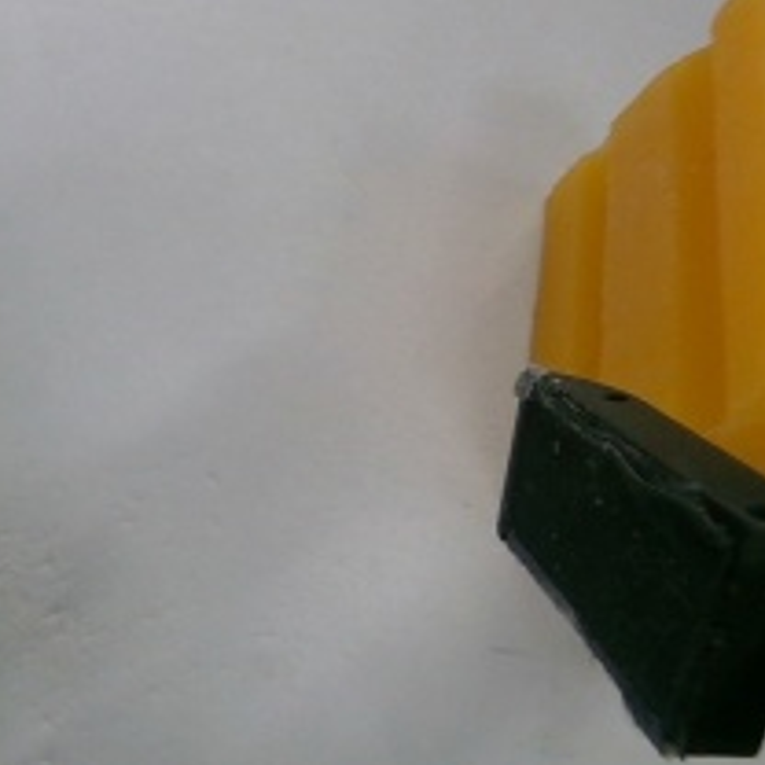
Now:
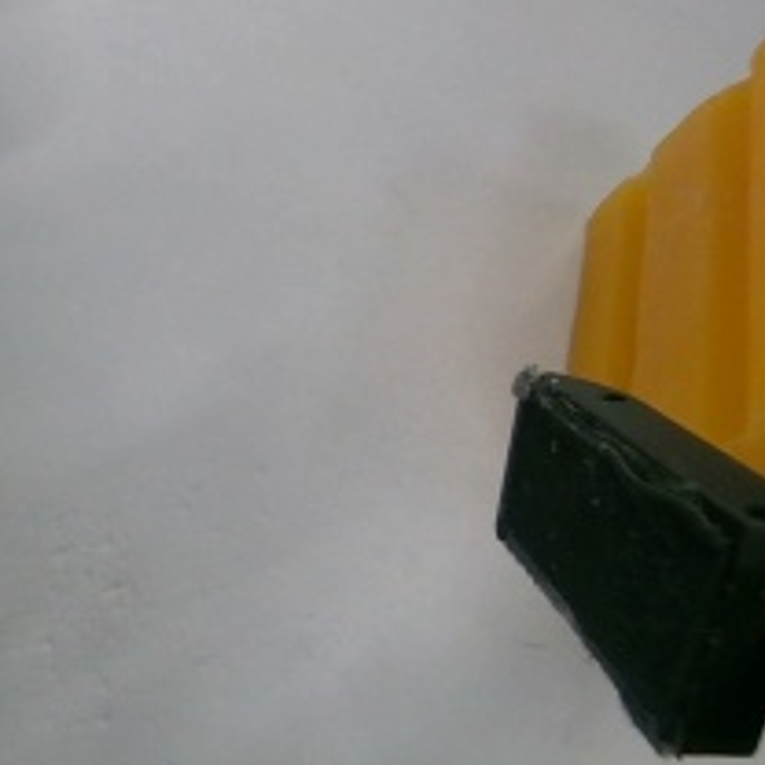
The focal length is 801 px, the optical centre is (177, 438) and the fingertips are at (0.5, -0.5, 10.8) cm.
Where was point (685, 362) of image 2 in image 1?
[657, 346]
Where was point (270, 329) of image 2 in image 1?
[220, 323]
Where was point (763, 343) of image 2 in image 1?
[740, 325]
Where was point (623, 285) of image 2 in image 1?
[586, 265]
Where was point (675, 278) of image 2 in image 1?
[641, 257]
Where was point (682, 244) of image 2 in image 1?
[647, 221]
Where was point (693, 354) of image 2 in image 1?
[664, 338]
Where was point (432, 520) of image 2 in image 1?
[395, 522]
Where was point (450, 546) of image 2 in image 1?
[415, 549]
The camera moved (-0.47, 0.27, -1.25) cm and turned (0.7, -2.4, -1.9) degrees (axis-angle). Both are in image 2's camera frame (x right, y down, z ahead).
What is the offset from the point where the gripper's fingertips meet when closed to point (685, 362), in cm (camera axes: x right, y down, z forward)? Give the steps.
Same point in image 1: (657, 346)
Lens distortion: small, but the shift is too small to rely on once the turn is undone
Estimated depth: about 15.4 cm
Right of the camera = (x - centre x) * depth / focal length = (685 - 177) * 15.4 / 801 = 9.8 cm
Down from the camera = (y - centre y) * depth / focal length = (362 - 438) * 15.4 / 801 = -1.5 cm
From the fingertips = (right, down, depth) - fingertips = (9.8, -1.5, 15.4) - (0.5, -0.5, 10.8) = (9.3, -1.0, 4.6) cm
Is that point where the fingertips would close? no
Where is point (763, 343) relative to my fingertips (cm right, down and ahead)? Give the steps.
Same point in image 1: (740, 325)
Lens distortion: small
With the camera's turn undone = (740, 325) rotated by (-0.7, 2.4, 1.9) degrees = (794, 351)
Disparity in x = 794 - 763 = 31 px
Pixels from centre = 794 - 177 = 617 px
Depth = (focal length * move right - pixels from centre * move ahead) / disparity = (801 * (-0.47) - 617 * (-1.25)) / 31 = (-376.47 - (-771.25)) / 31 = 394.78 / 31 = 12.7 cm
Right of the camera = (x - centre x) * depth / focal length = (763 - 177) * 12.7 / 801 = 9.3 cm
Down from the camera = (y - centre y) * depth / focal length = (343 - 438) * 12.7 / 801 = -1.5 cm
From the fingertips = (right, down, depth) - fingertips = (9.3, -1.5, 12.7) - (0.5, -0.5, 10.8) = (8.8, -1.0, 1.9) cm
Is that point where the fingertips would close? no
